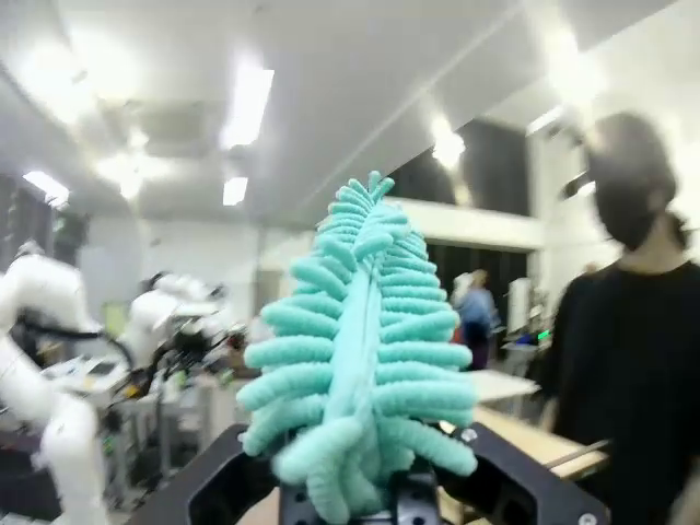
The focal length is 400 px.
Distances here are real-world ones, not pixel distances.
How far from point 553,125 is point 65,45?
783.9cm

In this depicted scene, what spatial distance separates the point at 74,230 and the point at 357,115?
15.272 feet

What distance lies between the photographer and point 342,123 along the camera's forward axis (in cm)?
278.1

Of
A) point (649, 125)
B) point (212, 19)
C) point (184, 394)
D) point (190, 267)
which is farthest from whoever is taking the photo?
point (190, 267)

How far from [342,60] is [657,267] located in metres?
1.971

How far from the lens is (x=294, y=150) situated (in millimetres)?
3342

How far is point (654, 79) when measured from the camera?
3635 mm

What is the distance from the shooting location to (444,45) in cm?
174.5

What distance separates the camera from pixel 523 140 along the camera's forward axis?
7453 millimetres

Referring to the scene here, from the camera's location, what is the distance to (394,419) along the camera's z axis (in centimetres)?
8.4

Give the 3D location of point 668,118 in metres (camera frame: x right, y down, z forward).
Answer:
(4.180, -2.041, 3.627)

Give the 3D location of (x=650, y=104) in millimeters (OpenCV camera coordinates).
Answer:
(4085, -2312, 3860)

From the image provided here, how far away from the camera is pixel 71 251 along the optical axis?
15.746 ft

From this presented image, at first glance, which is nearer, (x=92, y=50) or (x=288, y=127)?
(x=92, y=50)

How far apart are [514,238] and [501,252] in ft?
1.786

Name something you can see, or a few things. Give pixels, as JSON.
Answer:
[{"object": "duster", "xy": [354, 349]}]

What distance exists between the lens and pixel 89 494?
2.021 ft
